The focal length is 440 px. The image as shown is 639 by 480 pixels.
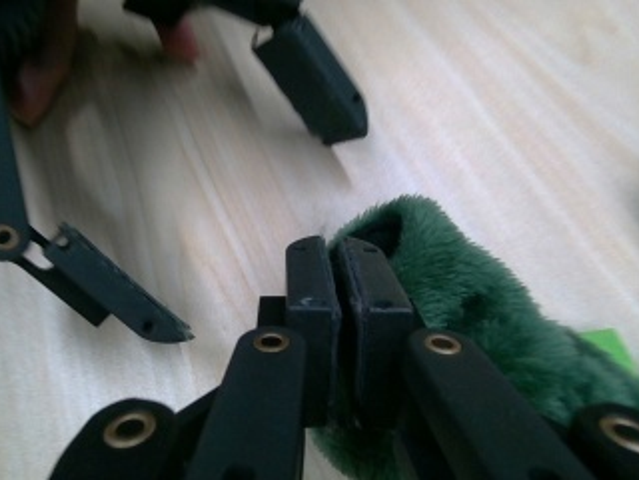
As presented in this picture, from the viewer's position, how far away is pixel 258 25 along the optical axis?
129mm

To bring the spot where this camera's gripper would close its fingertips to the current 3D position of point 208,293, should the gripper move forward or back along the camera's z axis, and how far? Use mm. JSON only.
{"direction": "forward", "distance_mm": 19}

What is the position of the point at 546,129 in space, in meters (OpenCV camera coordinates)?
(0.081, -0.040, 0.162)

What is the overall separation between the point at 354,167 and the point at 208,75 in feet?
0.23

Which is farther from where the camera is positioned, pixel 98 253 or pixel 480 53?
pixel 480 53

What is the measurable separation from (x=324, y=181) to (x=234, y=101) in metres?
0.05

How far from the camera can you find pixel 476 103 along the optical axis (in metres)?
0.17

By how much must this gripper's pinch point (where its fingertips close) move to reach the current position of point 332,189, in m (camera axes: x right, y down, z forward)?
(0.004, -0.024, 0.036)

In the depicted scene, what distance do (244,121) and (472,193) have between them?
0.279 ft

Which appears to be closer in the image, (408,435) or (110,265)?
(408,435)

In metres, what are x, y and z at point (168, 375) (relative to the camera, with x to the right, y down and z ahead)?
(-0.043, 0.038, 0.120)

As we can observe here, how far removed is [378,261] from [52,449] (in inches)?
3.99

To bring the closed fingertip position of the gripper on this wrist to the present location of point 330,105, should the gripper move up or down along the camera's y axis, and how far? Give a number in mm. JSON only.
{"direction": "up", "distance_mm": 49}

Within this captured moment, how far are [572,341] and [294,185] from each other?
9.3 centimetres

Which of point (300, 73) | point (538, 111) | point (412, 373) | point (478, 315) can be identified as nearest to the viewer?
point (412, 373)

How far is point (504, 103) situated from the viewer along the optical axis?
0.548 ft

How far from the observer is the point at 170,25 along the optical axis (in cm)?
15.1

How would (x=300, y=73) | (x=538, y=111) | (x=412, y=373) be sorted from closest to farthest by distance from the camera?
(x=412, y=373) → (x=300, y=73) → (x=538, y=111)

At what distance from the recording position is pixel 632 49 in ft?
0.59

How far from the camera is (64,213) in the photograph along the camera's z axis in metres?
0.14

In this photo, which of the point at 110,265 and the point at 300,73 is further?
the point at 300,73

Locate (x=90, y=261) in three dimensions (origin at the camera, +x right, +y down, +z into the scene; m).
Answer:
(-0.052, 0.005, 0.095)

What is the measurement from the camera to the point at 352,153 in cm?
15.5

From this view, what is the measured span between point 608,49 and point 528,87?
40 mm

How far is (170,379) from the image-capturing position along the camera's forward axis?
0.394 ft

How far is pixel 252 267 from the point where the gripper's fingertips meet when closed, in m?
0.03

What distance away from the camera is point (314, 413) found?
72 millimetres
